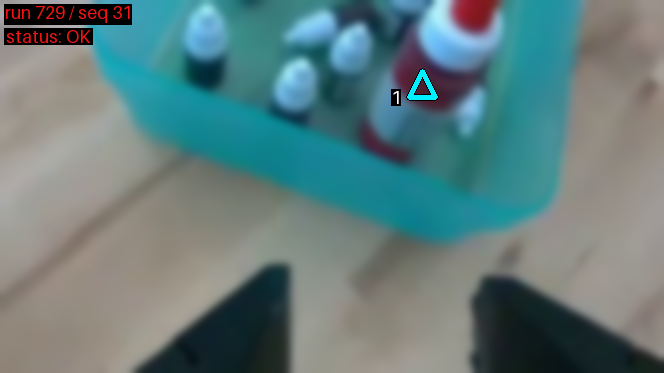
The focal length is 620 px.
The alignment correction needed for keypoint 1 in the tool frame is 2.3 cm to the right and 1.2 cm up.
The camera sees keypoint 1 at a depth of 23.4 cm.
